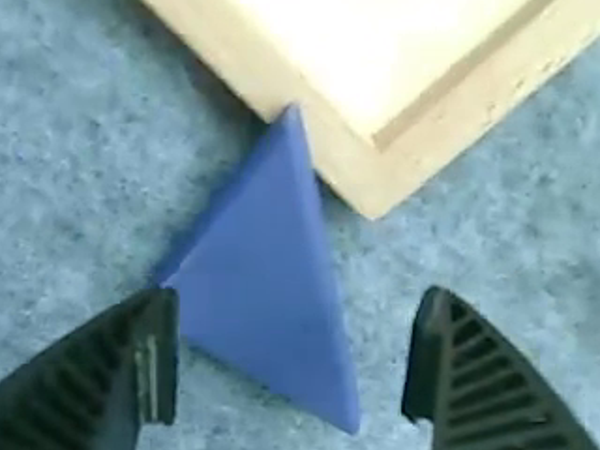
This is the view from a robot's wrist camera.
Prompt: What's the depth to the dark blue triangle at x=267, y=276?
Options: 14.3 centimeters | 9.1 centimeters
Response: 14.3 centimeters

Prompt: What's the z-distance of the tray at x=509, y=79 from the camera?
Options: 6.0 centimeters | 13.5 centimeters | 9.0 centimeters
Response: 13.5 centimeters

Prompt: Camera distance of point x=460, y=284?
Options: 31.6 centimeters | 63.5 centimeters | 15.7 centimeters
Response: 15.7 centimeters

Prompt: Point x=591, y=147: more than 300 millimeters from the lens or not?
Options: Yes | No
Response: No

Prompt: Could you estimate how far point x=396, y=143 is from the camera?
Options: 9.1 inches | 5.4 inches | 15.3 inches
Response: 5.4 inches

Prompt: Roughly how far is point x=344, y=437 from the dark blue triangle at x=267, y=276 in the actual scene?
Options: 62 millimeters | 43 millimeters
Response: 43 millimeters

